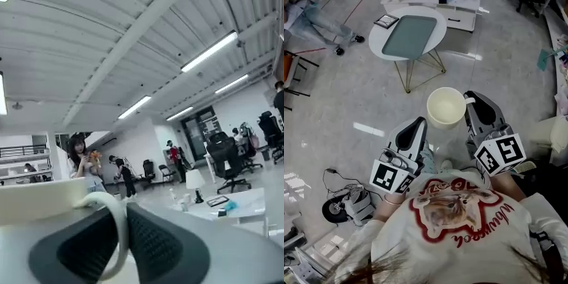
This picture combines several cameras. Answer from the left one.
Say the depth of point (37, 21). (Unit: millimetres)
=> Roughly 1112 millimetres.
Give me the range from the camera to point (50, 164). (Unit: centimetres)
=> 353.4 centimetres from the camera.
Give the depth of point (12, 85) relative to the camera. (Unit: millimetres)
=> I'd say 1860 millimetres.
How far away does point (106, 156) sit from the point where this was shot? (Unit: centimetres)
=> That's 621.3 centimetres.
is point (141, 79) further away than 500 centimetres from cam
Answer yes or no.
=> no
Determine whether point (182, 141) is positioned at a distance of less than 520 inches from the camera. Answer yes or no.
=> yes
